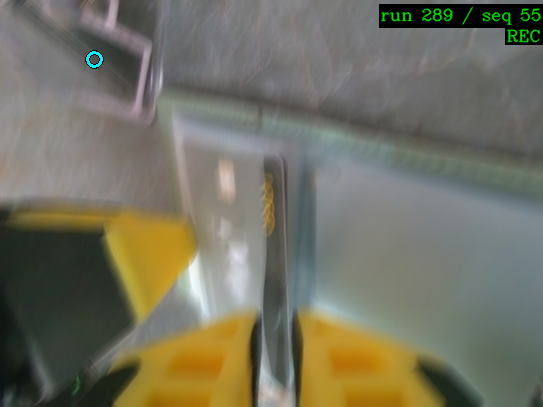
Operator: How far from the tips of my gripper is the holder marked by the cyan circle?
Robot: 117 millimetres
